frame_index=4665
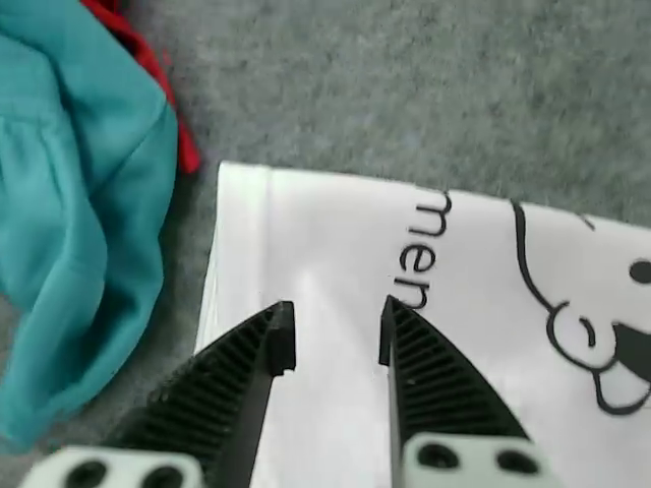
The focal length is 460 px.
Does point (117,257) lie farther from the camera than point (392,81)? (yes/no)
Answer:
no
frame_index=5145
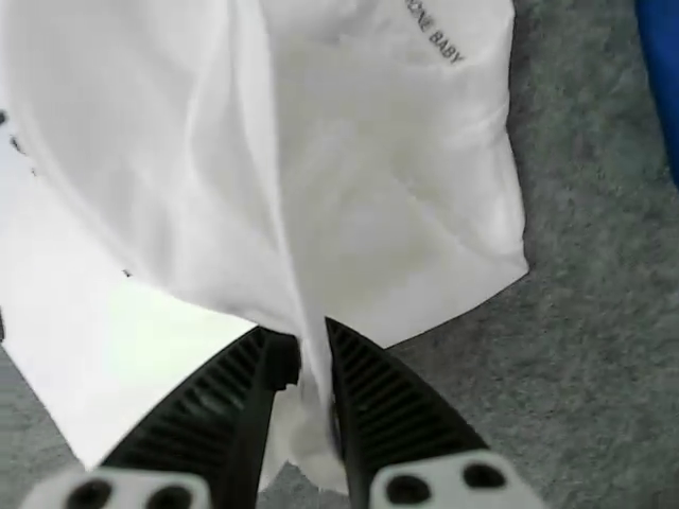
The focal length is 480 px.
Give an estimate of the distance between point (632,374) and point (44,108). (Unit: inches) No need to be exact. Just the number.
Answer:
10
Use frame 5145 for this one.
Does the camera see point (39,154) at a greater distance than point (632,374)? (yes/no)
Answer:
no
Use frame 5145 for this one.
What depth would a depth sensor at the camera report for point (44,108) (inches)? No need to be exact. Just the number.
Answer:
6
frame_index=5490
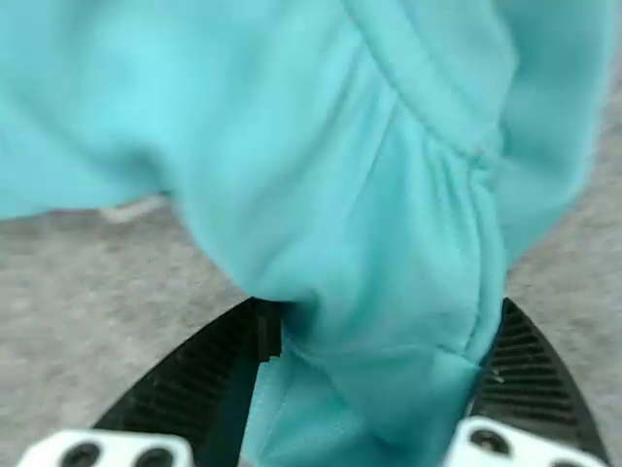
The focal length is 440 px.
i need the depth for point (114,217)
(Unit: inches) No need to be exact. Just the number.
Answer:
5
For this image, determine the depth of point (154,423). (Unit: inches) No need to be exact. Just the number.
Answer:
3
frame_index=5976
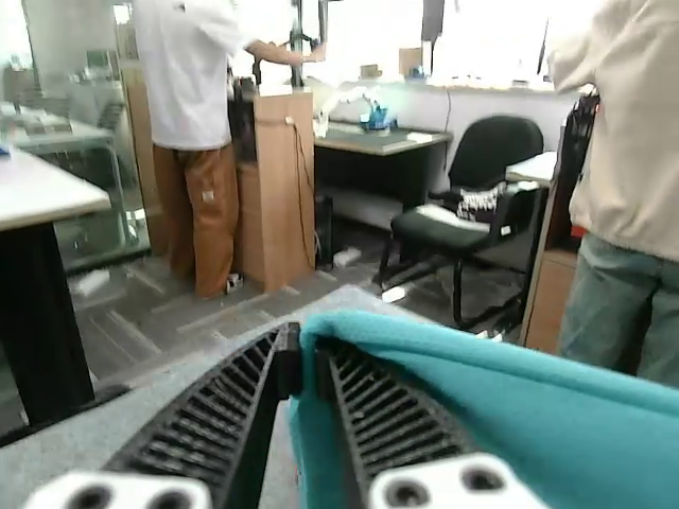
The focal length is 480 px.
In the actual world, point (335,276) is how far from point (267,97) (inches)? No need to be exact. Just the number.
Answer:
38
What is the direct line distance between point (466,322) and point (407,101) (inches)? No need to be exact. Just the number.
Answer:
49
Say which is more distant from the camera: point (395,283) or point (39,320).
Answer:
point (395,283)
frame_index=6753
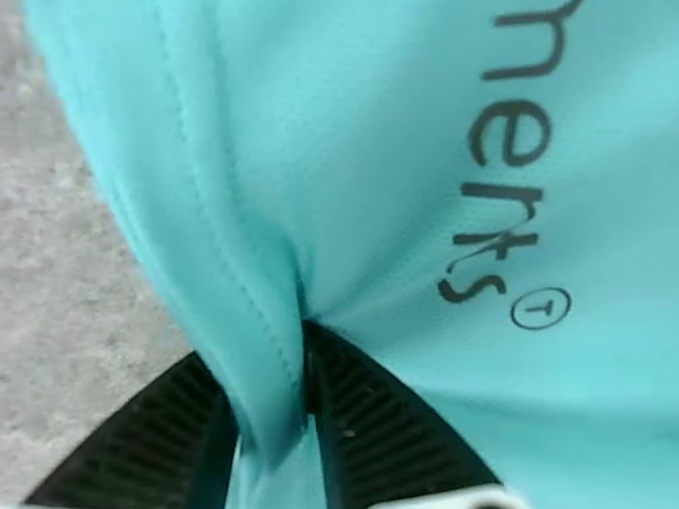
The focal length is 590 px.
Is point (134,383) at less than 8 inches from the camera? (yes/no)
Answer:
yes
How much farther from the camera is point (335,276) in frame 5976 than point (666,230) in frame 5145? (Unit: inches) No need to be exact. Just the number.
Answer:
93
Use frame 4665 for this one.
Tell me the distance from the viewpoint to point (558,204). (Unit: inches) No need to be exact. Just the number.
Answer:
7
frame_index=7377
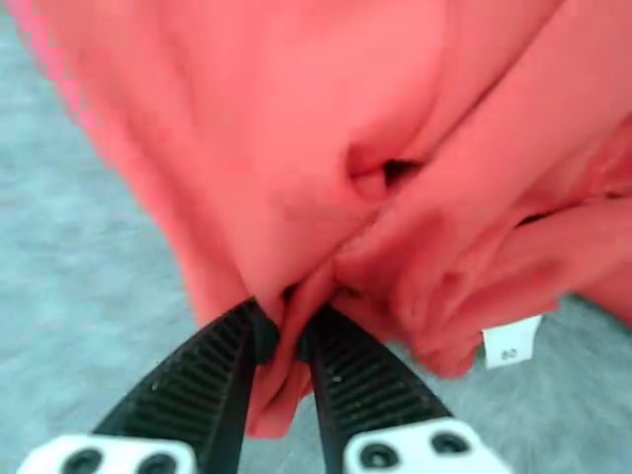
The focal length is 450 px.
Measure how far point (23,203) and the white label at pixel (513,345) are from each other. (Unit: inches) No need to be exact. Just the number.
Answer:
6
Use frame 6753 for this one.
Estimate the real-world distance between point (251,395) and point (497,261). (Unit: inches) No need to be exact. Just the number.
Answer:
2
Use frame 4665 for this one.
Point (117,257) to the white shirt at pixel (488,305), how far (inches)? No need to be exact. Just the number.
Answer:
5
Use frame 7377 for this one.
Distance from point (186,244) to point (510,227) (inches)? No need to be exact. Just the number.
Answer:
3
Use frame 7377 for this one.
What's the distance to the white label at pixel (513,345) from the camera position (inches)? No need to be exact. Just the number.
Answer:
5
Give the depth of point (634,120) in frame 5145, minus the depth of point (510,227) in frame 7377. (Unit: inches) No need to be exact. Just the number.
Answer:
2
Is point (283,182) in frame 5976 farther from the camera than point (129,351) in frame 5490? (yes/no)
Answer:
yes
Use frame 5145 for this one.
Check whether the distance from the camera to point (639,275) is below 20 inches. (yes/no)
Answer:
yes
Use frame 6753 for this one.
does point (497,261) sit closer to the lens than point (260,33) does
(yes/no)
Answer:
no
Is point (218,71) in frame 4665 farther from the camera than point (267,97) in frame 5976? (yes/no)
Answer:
no
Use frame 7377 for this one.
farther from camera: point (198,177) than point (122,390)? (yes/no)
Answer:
no
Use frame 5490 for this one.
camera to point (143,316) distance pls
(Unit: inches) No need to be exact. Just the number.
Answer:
5
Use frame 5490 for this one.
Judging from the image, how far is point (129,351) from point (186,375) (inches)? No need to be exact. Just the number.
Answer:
2
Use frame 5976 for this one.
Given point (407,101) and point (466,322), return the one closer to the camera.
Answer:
point (466,322)
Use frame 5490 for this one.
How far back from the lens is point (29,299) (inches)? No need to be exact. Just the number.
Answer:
5
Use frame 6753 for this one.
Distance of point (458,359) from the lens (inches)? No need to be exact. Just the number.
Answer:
5
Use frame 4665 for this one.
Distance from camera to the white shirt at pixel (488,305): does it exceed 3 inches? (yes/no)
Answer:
yes
